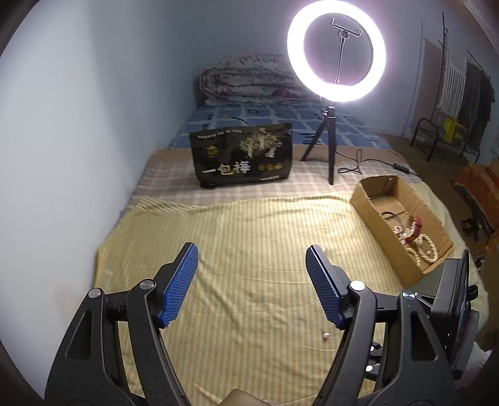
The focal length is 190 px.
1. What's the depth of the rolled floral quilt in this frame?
997 millimetres or so.
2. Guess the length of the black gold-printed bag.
close to 236 millimetres
